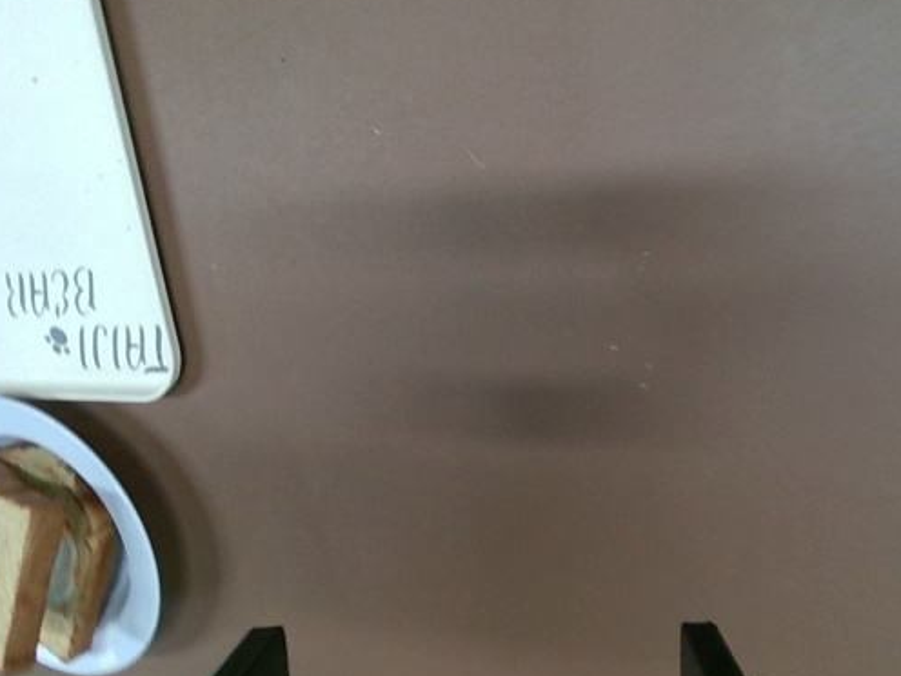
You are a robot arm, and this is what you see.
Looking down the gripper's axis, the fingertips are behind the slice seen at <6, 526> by 27.3cm.
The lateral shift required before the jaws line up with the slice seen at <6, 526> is 31.9cm left.
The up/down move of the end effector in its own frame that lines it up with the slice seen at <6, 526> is 6.3cm down.
